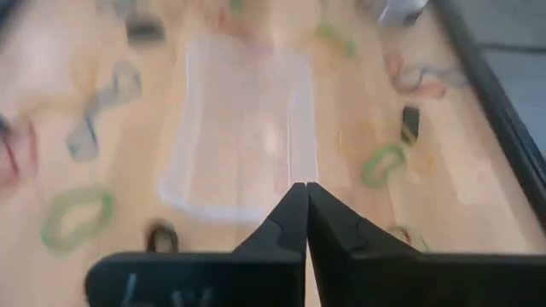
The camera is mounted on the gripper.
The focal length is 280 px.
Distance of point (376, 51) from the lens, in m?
0.469 m.

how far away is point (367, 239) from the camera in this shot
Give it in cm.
6.3 cm.

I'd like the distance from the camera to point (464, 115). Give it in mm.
427 mm.

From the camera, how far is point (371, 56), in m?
0.461 m.

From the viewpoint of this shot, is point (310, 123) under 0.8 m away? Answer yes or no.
Yes.

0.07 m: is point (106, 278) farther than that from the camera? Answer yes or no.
No.

